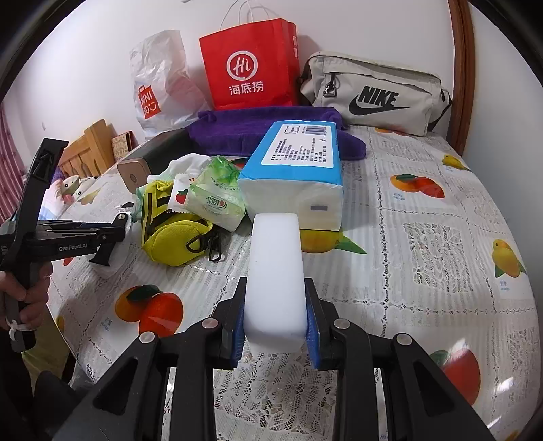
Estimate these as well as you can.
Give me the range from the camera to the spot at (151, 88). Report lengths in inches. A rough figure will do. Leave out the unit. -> 15
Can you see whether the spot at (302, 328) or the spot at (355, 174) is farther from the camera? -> spot at (355, 174)
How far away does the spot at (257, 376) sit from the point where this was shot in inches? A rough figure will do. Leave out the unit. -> 4
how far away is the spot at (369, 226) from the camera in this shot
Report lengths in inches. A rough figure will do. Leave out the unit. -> 7
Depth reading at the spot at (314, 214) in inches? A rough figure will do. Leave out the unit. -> 7
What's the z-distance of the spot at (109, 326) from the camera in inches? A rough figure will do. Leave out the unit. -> 5
